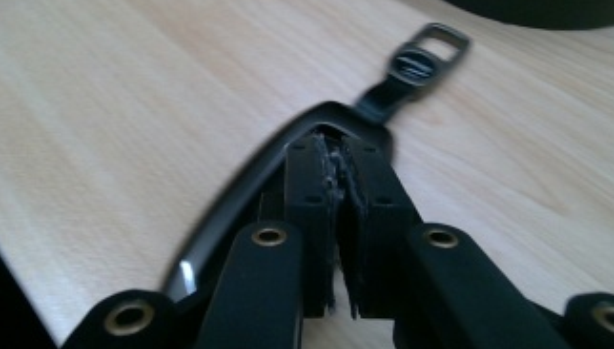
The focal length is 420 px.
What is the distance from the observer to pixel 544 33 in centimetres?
17.9

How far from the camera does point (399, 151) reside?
0.479 ft

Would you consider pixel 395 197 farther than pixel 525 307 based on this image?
Yes

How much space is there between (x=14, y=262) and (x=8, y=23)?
117mm

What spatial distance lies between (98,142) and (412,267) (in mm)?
122

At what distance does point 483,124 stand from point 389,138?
0.122 ft

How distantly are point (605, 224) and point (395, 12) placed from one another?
116mm

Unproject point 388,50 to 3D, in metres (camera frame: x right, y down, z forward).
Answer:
(0.034, -0.052, 0.172)

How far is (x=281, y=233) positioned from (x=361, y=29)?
0.132 m

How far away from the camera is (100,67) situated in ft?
0.535

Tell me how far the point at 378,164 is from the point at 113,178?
3.65 inches

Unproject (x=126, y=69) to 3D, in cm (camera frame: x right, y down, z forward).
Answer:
(-7.2, -4.2, 16.3)

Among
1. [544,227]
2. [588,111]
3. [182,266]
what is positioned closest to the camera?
[182,266]

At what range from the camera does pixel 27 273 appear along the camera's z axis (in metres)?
0.119

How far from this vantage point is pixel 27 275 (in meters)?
0.119

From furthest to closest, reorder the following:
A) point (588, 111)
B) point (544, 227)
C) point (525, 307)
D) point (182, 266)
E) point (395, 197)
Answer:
point (588, 111)
point (544, 227)
point (182, 266)
point (395, 197)
point (525, 307)

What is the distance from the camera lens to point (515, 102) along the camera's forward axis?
159 mm

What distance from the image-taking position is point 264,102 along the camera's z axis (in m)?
0.156

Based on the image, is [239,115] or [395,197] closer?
[395,197]

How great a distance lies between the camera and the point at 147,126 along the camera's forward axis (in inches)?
5.83

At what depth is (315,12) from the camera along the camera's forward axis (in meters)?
0.183

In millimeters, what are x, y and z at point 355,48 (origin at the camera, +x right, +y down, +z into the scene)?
(20, -53, 172)

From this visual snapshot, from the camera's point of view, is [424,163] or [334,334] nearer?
[334,334]
